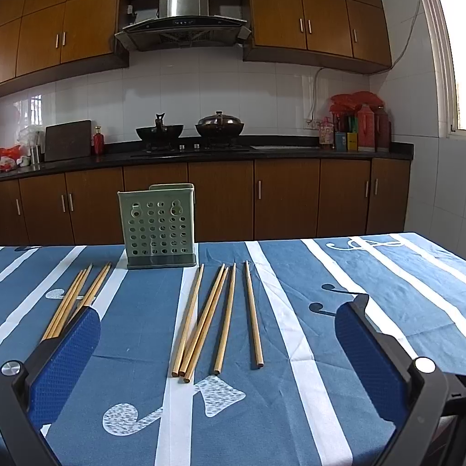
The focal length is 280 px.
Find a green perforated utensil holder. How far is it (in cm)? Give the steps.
Pixel: (156, 216)
Opposite edges: (122, 228), (193, 224)
Size in the image = √((193 - 122)² + (228 - 224)²) = 71 px
Physical size ≈ 12.4 cm
Depth = focal length × physical size / size in the image = 280 × 12.4 / 71 = 48.9 cm
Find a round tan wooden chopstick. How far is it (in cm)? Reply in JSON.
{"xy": [214, 301], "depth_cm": 39.1}
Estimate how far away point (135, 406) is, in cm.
21.6
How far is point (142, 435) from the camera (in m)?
0.184
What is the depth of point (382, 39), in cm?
153.0
